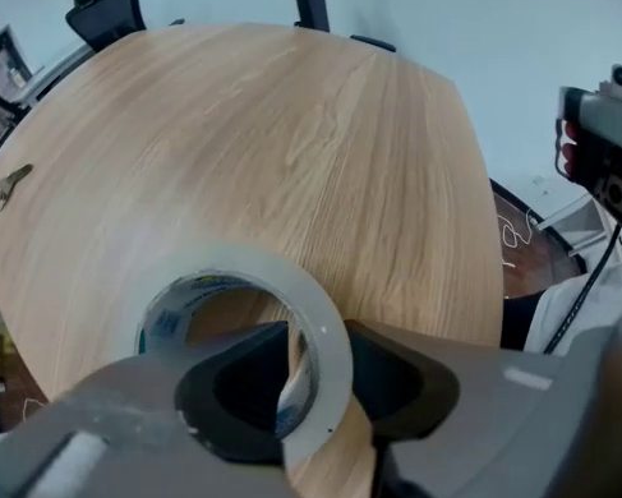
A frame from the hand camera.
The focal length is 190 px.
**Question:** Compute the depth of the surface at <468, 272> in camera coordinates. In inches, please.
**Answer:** 6.2 in from the camera.

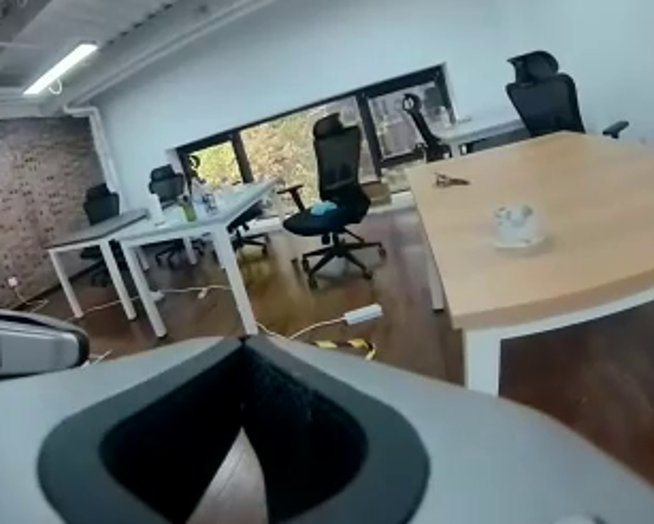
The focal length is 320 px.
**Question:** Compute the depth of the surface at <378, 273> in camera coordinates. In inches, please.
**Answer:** 87.9 in from the camera.

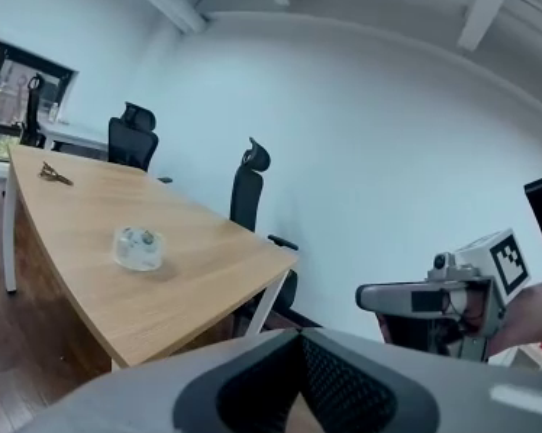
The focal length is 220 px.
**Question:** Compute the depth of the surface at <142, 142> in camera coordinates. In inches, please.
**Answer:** 61.7 in from the camera.

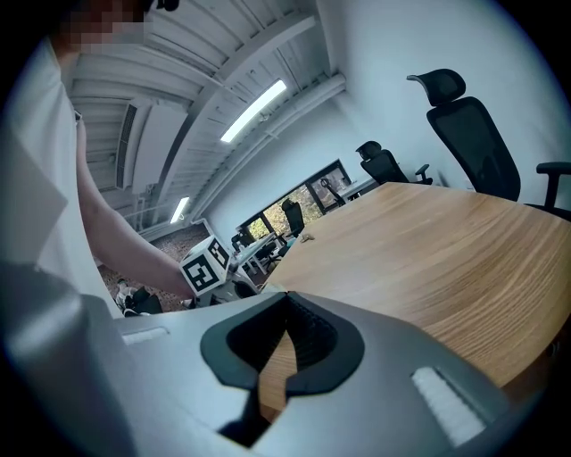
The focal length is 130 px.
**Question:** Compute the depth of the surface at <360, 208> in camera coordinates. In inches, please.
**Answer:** 29.8 in from the camera.

